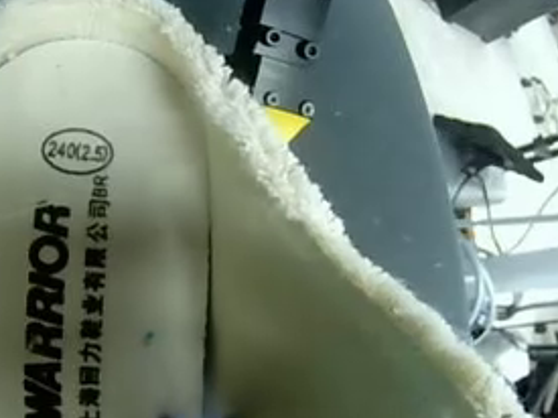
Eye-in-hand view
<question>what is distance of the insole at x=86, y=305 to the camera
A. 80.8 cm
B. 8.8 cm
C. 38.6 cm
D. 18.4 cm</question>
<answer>B. 8.8 cm</answer>
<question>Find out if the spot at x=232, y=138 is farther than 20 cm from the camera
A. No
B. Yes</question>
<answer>A. No</answer>
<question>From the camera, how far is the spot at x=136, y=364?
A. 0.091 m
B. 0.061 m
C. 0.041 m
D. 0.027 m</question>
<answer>A. 0.091 m</answer>
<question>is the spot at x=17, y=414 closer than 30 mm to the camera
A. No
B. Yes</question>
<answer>A. No</answer>
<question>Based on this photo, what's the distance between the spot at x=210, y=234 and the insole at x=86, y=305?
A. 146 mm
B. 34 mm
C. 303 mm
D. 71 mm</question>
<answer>B. 34 mm</answer>
